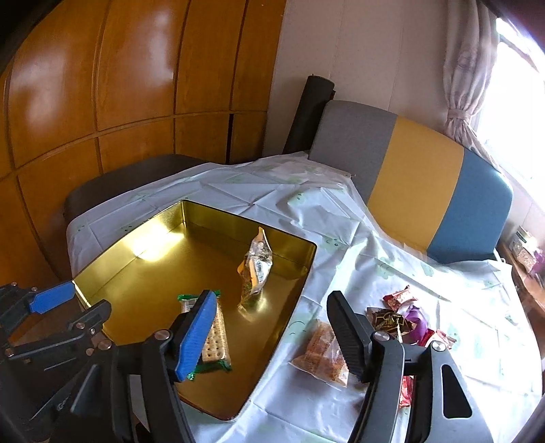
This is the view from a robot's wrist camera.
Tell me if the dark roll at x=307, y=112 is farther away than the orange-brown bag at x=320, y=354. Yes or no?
yes
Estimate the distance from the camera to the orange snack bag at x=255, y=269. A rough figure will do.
Maybe 24 cm.
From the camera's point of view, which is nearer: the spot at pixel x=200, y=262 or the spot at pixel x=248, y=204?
Going with the spot at pixel x=200, y=262.
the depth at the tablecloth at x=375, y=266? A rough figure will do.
Depth: 37 cm.
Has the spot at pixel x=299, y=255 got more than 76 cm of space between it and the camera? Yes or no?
no
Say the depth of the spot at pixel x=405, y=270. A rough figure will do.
It's about 37 cm away.
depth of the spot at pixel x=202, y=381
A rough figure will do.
Maybe 18 cm.
